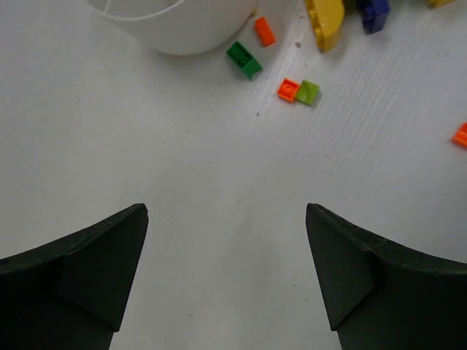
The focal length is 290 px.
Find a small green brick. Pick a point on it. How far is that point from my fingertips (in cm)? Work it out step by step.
Where the fingertips would meet: at (224, 210), depth ≈ 14.9 cm
Small green brick: at (309, 90), depth ≈ 24.4 cm
Forward = object depth - fingertip depth = 24.4 - 14.9 = 9.5 cm
Right of the fingertips ≈ 6.9 cm
Down from the fingertips ≈ -9.2 cm
Distance = √(forward² + right² + down²) = √(9.5² + 6.9² + (-9.2)²) = 14.9 cm
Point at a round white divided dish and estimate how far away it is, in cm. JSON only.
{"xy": [184, 27], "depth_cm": 21.3}
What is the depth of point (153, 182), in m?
0.305
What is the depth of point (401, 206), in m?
0.233
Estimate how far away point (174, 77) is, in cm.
29.2
